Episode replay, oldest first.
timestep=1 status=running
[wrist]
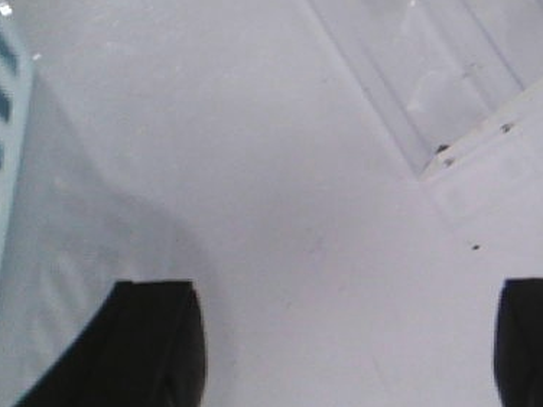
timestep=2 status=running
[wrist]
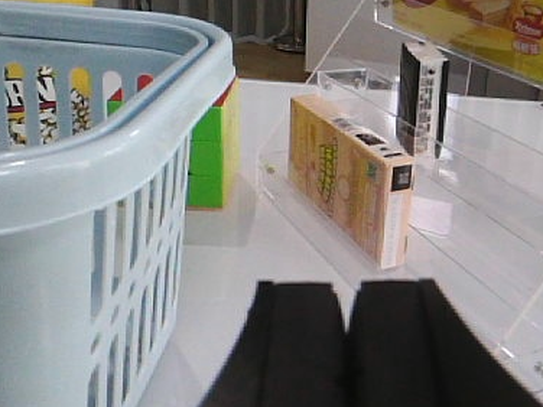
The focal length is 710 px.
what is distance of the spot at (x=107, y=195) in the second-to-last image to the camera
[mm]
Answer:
326
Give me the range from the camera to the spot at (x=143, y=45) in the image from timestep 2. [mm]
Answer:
396
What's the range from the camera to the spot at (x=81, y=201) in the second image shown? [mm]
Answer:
220
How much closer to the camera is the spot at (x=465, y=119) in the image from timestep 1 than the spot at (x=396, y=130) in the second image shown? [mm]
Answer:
191
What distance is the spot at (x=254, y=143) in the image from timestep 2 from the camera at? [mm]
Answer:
720
